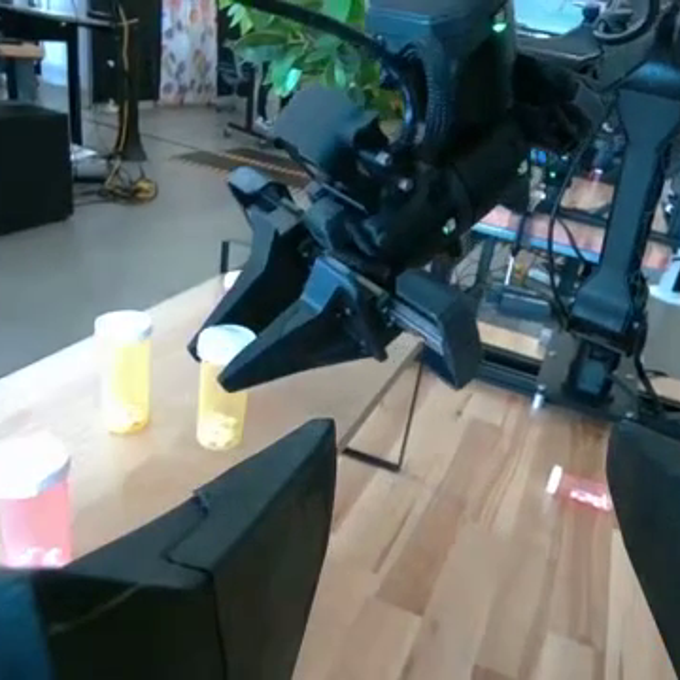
**Question:** Annotating this image, I draw a line starting at the gripper and ending at the yellow bottle at pixel (221, 339). Does it head right or left?
**Answer:** left

**Question:** Which side of the photo, top or bottom, should a crop start from so that the yellow bottle at pixel (221, 339) disappears before the pink bottle at pixel (23, 463)?
**Answer:** top

**Question:** If a gradient fades the image to black at its bottom edge, which of the yellow bottle at pixel (221, 339) or the pink bottle at pixel (23, 463) would be dimmed more?
**Answer:** the pink bottle

**Question:** If one sentence says the yellow bottle at pixel (221, 339) is not left of centre and another says the yellow bottle at pixel (221, 339) is not right of centre, which sentence is correct, the second or the first?
**Answer:** the second

**Question:** Would nudging the camera leftward bring the pink bottle at pixel (23, 463) closer to the middle of the view?
**Answer:** yes

**Question:** If someone wants to set a spoon beside the pink bottle at pixel (23, 463) on the same side as the gripper, which side, left or right, in the camera's view should they use?
**Answer:** right

